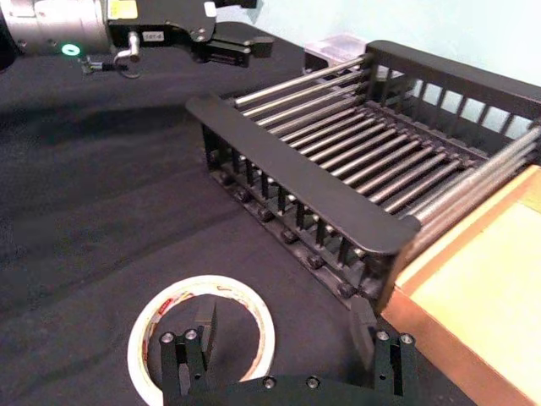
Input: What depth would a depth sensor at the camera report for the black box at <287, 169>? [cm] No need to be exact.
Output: 22 centimetres.
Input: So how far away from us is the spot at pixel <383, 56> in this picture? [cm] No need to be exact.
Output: 38 centimetres.
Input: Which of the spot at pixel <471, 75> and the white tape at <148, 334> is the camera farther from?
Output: The spot at pixel <471, 75>.
